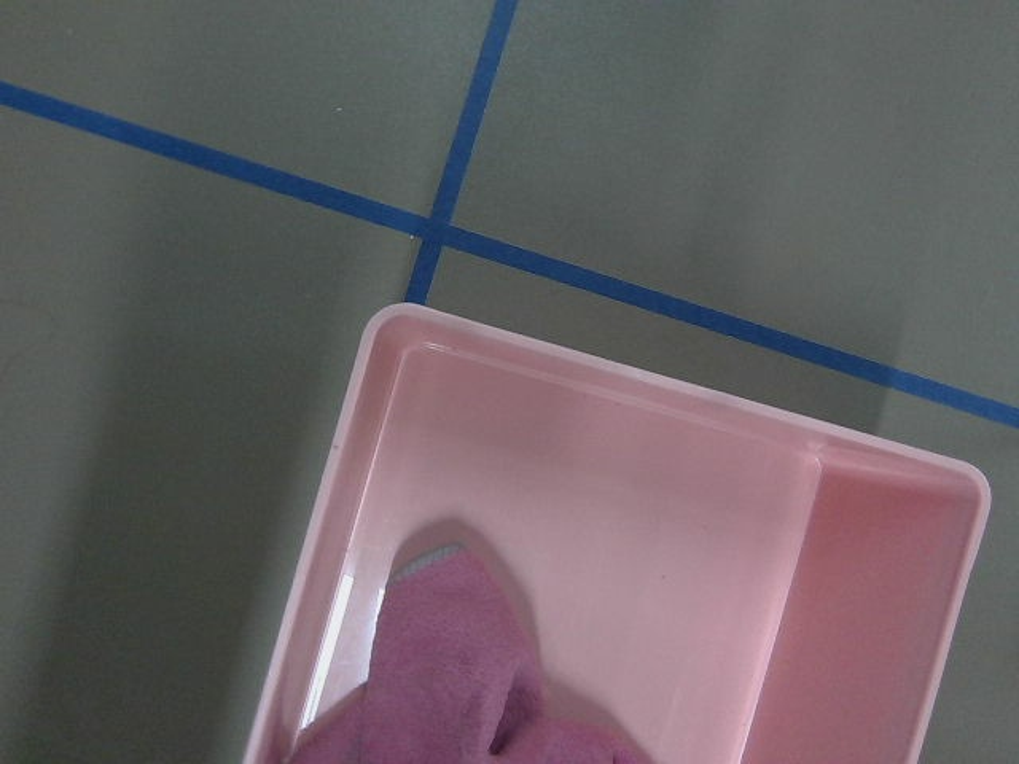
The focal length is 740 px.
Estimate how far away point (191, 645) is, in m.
0.35
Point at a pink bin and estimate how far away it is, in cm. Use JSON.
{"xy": [734, 572], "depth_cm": 37.3}
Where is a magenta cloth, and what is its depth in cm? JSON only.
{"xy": [451, 696], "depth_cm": 32.0}
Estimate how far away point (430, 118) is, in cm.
35.2
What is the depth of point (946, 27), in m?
0.38
